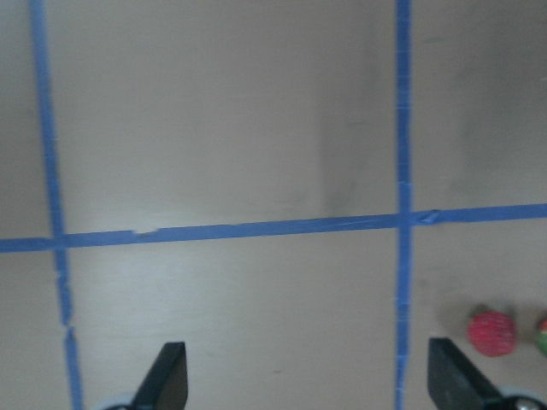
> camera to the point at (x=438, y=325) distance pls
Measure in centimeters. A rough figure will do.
~29 centimeters
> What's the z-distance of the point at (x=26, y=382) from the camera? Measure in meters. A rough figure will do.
~0.29 meters
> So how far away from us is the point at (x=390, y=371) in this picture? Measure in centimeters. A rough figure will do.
~29 centimeters
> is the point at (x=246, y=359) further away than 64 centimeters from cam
nope
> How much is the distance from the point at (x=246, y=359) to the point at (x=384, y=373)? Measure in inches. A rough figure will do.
~4 inches
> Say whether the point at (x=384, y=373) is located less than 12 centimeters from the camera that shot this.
nope
